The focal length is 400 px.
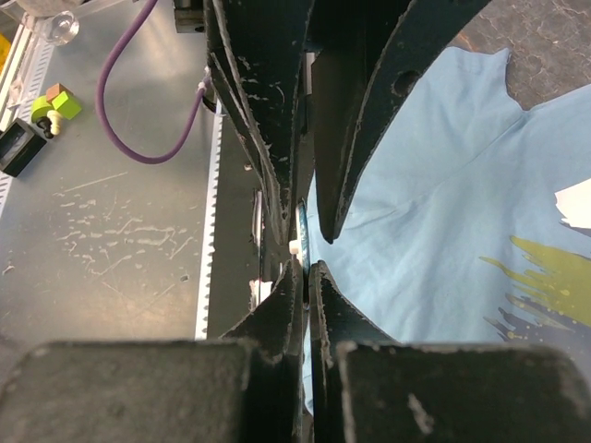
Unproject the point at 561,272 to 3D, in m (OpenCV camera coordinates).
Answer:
(0.196, 0.038, 0.283)

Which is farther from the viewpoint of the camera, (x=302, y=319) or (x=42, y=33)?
(x=42, y=33)

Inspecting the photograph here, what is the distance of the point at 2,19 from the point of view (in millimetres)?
2711

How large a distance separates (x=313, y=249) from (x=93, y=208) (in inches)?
12.06

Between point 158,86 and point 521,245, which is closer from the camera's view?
point 521,245

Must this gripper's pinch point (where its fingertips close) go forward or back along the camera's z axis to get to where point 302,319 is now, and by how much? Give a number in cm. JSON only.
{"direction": "back", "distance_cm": 5.5}

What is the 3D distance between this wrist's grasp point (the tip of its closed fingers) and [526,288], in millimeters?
221

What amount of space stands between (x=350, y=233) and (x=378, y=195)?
0.145ft

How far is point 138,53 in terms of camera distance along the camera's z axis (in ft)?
1.956

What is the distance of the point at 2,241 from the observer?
0.545m

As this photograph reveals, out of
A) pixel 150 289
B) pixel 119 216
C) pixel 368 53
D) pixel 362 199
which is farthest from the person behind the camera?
pixel 119 216

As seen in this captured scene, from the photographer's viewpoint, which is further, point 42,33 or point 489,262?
point 42,33

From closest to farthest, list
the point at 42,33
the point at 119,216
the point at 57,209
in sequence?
the point at 119,216
the point at 57,209
the point at 42,33

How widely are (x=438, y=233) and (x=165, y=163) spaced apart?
325 millimetres

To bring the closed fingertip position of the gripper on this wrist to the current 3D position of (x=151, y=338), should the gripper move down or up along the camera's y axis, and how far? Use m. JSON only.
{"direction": "down", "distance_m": 0.098}

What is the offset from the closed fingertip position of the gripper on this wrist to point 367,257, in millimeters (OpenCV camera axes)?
(58, 13, 194)

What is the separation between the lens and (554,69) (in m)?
0.346

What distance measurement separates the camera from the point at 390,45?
0.325 feet

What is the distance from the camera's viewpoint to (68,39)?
0.683 metres

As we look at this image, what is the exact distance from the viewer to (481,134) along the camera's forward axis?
13.52 inches

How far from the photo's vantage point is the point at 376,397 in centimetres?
3.0

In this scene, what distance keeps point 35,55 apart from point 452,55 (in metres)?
0.697

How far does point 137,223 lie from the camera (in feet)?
1.521

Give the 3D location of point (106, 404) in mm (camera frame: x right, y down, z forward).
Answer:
(-14, 14, 31)

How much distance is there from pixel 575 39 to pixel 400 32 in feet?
1.189

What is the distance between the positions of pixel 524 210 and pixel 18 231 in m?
0.596

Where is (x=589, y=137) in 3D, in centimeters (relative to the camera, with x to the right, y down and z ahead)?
(23.7, -6.7, 31.0)
